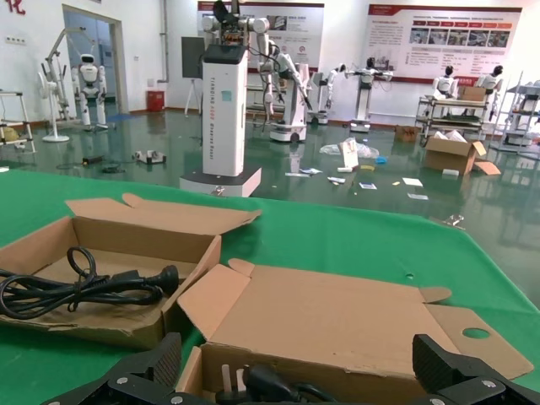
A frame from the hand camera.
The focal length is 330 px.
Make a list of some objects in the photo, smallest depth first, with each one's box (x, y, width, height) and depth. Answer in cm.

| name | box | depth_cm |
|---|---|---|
| open cardboard box | [176, 259, 356, 146] | 32.1 |
| black power cable | [0, 246, 180, 74] | 34.9 |
| open cardboard box | [0, 194, 261, 154] | 50.9 |
| white mobile robot | [181, 0, 88, 197] | 242.0 |
| open cardboard box | [424, 137, 76, 39] | 458.8 |
| clear plastic bag | [320, 143, 60, 16] | 502.4 |
| white humanoid robot | [72, 54, 36, 77] | 513.1 |
| white humanoid robot | [267, 40, 44, 102] | 546.6 |
| white humanoid robot | [475, 65, 28, 57] | 558.2 |
| white humanoid robot | [433, 66, 26, 33] | 594.4 |
| wall poster | [364, 4, 157, 81] | 622.6 |
| open cardboard box | [394, 126, 26, 17] | 632.6 |
| wall poster | [197, 1, 127, 70] | 663.4 |
| white humanoid robot | [345, 57, 48, 75] | 679.0 |
| white humanoid robot | [308, 63, 39, 62] | 694.7 |
| red box | [147, 90, 18, 22] | 710.7 |

